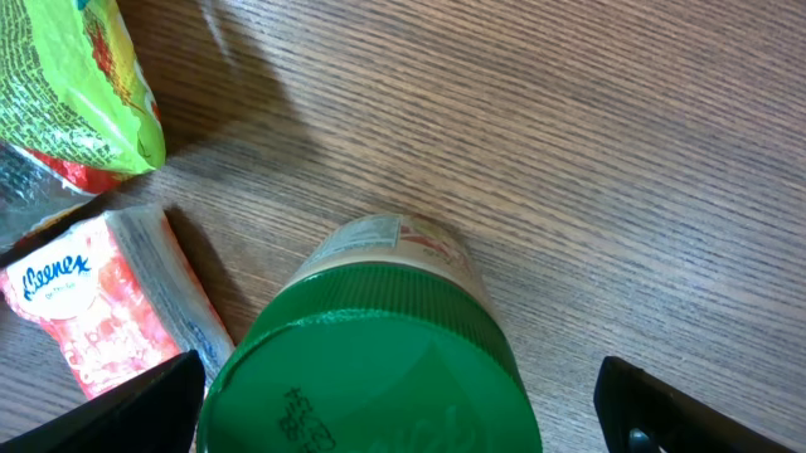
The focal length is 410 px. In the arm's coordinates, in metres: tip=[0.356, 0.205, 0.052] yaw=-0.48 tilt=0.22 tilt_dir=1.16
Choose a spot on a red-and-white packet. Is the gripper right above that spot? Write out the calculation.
Red-and-white packet: at (105, 287)
Where the gripper would land: (398, 374)
Error right in the picture ≈ -0.095 m
Error up in the picture ≈ 0.007 m
Picture right, in the arm's axes = (cos(yaw), sin(yaw)) = (cos(-0.48), sin(-0.48)) = (0.887, -0.462)
Picture up, in the arm's axes = (-sin(yaw), cos(yaw)) = (0.462, 0.887)
Move = error right * picture right + error up * picture up = -0.095 * (0.887, -0.462) + 0.007 * (0.462, 0.887) = (-0.081, 0.050) m
New position = tip + move = (0.356, 0.205) + (-0.081, 0.050) = (0.275, 0.255) m
Distance to move = sqrt((-0.081)^2 + 0.050^2) = 0.095 m
Lined up (within 0.02 m)? 0.095 >= 0.02, so no
